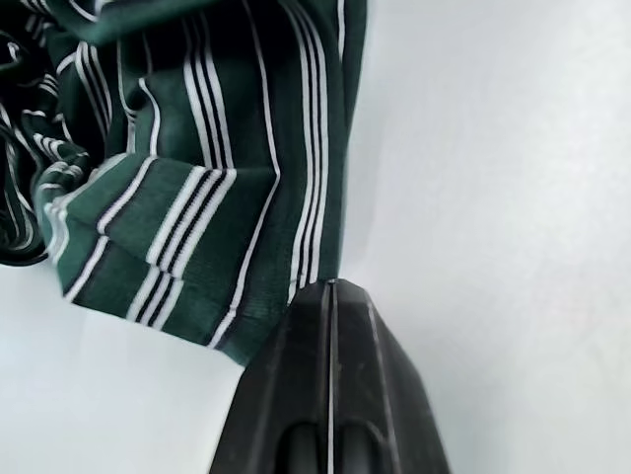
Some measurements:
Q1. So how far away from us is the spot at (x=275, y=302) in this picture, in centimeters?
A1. 9.5

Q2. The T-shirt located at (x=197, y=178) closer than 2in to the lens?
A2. No

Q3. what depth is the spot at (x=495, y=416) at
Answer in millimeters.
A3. 82

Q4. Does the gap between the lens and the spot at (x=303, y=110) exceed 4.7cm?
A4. Yes

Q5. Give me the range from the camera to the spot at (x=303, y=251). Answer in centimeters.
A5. 9.5

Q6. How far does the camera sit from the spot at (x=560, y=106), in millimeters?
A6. 82

